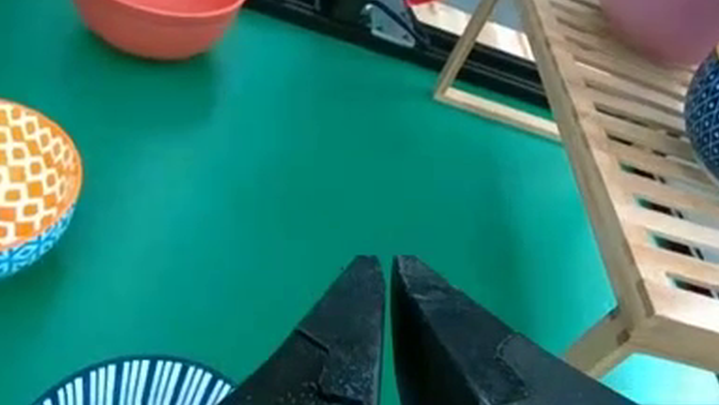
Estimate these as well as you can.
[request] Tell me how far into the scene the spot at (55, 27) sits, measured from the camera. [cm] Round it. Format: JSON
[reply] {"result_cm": 51}
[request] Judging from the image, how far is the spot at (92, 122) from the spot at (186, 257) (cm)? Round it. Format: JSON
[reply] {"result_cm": 14}
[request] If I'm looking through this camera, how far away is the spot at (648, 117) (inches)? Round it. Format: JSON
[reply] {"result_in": 15}
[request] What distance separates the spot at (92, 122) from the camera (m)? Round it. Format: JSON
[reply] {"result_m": 0.45}
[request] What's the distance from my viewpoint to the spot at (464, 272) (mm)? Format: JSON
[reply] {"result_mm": 480}
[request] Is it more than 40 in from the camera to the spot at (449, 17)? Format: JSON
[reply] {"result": false}
